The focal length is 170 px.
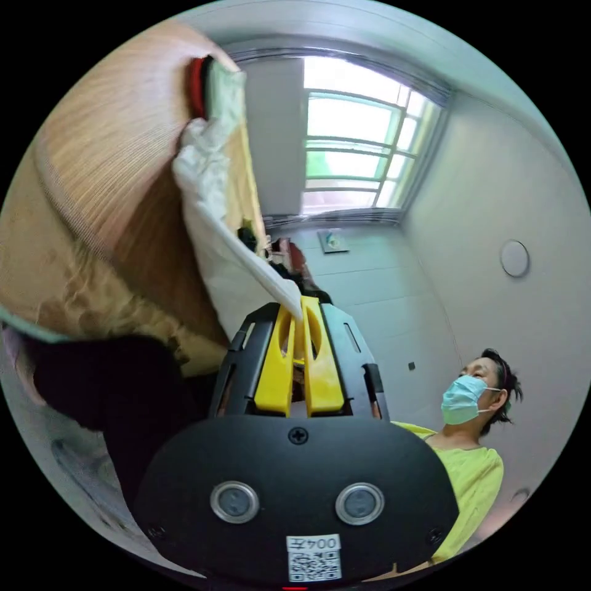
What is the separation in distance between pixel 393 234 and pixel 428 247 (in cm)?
77.9

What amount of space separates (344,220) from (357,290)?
4.623 ft

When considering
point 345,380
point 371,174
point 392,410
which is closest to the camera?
point 345,380

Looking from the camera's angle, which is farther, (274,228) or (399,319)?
(274,228)

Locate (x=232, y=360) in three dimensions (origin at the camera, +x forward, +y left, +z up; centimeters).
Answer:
(7.6, 3.1, -2.8)

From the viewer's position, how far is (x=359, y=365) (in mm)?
75

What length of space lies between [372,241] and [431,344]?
2.108 metres

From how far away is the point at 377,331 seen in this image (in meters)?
2.353

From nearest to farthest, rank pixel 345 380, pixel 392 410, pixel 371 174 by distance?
1. pixel 345 380
2. pixel 392 410
3. pixel 371 174

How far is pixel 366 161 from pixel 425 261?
6.699 ft

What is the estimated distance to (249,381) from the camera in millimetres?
68

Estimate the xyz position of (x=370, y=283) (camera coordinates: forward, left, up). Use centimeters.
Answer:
(266.2, -116.0, 29.8)

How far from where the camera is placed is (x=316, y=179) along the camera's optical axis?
2.396 metres

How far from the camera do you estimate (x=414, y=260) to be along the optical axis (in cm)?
286.7

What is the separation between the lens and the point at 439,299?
96.92 inches

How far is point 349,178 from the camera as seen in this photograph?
240.8cm

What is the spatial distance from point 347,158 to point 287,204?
123.4 cm

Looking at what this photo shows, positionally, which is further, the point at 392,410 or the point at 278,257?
the point at 278,257

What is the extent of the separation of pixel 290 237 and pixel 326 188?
1.075 metres

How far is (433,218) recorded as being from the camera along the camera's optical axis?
225.5 centimetres

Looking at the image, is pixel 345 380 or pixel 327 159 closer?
pixel 345 380

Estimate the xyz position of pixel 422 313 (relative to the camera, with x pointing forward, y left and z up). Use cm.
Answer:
(244.4, -205.2, -19.3)

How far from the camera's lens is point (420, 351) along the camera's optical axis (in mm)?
2212
